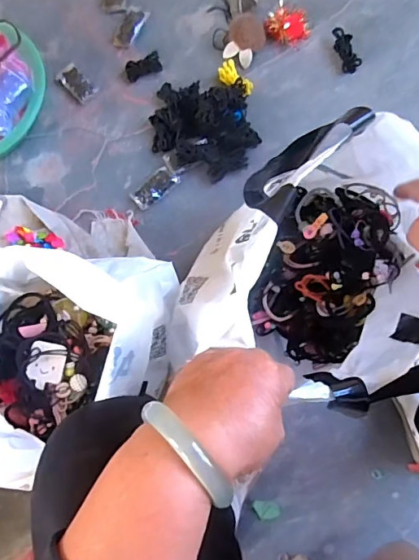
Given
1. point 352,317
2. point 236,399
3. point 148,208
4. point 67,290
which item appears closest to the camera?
point 236,399

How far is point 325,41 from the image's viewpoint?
28.03 inches

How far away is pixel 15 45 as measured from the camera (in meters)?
0.624

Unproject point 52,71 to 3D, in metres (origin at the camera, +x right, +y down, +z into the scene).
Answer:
(-0.241, -0.320, 0.712)

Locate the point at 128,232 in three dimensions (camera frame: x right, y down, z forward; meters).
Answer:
(-0.112, -0.066, 0.637)

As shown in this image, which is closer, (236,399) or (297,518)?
(236,399)

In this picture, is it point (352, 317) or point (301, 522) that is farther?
point (301, 522)

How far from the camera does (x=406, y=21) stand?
2.360 feet

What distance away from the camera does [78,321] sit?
522mm

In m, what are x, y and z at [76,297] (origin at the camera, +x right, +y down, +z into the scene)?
(-0.138, 0.018, 0.476)

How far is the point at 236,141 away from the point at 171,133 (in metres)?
0.095

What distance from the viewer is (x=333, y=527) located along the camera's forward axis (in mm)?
696

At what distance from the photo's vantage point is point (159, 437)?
0.259m

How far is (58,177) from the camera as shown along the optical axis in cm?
67.1

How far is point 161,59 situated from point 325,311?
0.471 meters

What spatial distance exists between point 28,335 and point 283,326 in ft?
0.947

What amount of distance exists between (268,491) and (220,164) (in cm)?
50.5

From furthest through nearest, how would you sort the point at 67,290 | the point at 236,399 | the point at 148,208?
the point at 148,208 → the point at 67,290 → the point at 236,399

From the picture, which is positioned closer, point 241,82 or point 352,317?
point 352,317

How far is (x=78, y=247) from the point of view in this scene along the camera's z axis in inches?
25.03

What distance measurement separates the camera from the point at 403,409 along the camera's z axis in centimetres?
69.9

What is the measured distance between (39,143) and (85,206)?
128 millimetres

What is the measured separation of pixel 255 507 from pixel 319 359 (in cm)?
32.2
